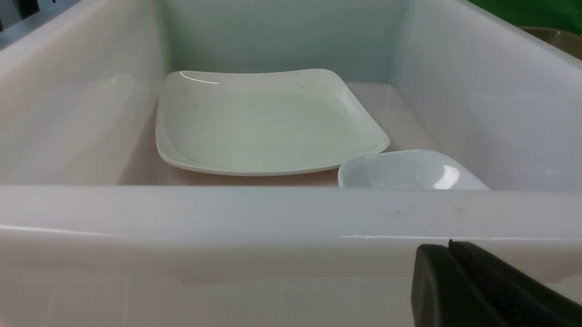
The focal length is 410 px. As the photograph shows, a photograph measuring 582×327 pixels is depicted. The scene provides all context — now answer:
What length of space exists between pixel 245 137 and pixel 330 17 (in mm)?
222

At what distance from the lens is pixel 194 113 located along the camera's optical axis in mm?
489

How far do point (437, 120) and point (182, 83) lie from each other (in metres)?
0.327

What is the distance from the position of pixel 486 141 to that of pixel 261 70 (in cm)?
33.3

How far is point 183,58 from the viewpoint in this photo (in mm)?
574

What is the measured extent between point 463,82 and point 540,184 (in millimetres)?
151

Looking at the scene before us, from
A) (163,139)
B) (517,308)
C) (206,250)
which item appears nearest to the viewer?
(517,308)

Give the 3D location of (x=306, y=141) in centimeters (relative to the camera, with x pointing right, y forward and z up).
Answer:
(1.5, 45.4, 3.1)

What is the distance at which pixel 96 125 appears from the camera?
1.090 ft

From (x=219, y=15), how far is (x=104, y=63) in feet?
0.764

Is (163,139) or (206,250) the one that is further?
(163,139)

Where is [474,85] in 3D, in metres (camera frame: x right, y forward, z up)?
(0.172, 0.391, 0.079)

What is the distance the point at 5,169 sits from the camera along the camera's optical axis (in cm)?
22.1

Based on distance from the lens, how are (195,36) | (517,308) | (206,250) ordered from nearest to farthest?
(517,308) < (206,250) < (195,36)

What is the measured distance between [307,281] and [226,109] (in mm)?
379

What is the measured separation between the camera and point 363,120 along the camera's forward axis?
1.627 ft

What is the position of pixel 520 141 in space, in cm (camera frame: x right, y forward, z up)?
(17.7, 32.1, 2.1)

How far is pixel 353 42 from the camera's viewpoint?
57.4 centimetres

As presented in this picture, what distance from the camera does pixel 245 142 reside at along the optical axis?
44.4 cm

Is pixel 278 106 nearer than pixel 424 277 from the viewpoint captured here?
No

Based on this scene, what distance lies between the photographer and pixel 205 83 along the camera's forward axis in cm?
56.0

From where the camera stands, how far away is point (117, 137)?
37.4 centimetres

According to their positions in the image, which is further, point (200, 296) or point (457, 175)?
point (457, 175)
